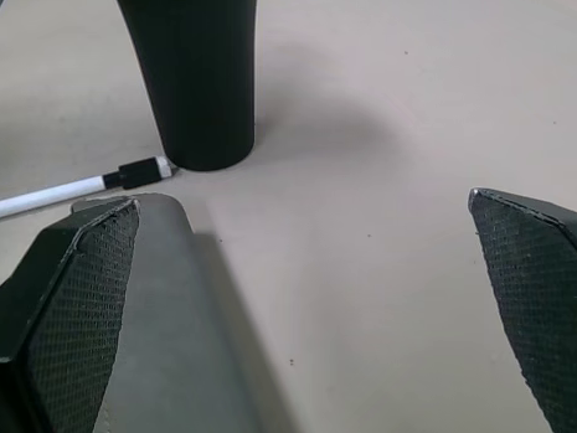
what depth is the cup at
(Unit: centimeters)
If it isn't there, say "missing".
24.0 centimetres
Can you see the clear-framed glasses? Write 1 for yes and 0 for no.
0
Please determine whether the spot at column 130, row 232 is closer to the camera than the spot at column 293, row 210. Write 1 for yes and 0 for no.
1
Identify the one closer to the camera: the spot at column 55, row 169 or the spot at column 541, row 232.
the spot at column 541, row 232
